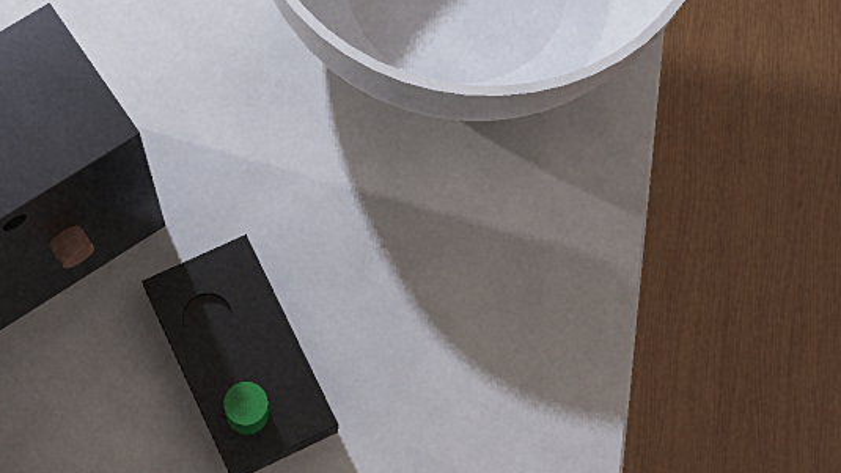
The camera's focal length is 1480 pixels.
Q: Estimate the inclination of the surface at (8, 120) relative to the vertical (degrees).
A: 90
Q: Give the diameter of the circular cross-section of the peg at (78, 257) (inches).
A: 0.7
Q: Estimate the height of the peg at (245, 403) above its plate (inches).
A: 1.0
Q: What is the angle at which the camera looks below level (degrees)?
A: 72
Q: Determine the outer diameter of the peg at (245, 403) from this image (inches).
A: 0.8
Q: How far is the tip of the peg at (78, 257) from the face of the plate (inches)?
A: 0.5
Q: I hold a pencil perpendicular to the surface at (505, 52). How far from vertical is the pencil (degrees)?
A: 0
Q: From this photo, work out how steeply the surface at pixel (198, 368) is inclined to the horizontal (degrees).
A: 0
